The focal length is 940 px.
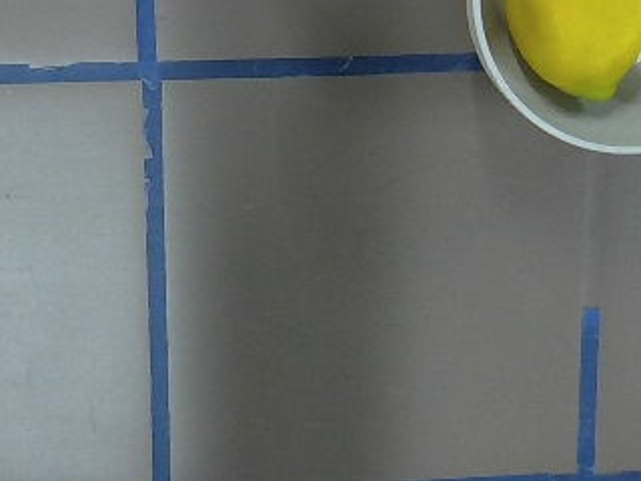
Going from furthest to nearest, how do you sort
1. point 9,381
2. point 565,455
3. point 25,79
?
point 565,455 > point 9,381 > point 25,79

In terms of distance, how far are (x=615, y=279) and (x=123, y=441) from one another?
0.943ft

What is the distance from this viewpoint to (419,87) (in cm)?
50.0

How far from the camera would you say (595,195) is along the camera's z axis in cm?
52.9

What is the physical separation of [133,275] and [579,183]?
9.72 inches

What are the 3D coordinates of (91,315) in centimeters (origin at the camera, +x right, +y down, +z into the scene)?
(-12.5, 4.1, 50.4)

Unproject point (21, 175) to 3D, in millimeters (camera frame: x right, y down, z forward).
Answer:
(-158, -34, 480)

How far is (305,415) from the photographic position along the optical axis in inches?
21.05

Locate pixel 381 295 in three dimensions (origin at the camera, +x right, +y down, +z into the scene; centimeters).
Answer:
(3.3, 3.0, 52.5)

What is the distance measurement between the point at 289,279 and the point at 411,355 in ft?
0.268

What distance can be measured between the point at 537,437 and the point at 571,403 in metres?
0.027

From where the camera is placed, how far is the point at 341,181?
1.660 ft

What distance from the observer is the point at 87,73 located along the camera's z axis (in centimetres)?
47.2

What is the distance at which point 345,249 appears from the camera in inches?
20.30

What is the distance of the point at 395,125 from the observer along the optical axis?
1.651ft

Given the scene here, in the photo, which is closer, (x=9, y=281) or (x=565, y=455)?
(x=9, y=281)

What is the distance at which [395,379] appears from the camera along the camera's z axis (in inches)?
21.16

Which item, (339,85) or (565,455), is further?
(565,455)

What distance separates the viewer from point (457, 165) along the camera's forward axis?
1.685 feet

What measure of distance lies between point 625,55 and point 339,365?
0.219m

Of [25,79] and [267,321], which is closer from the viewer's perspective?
[25,79]

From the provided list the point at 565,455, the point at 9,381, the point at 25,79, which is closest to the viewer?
the point at 25,79

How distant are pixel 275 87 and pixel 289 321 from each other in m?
0.129
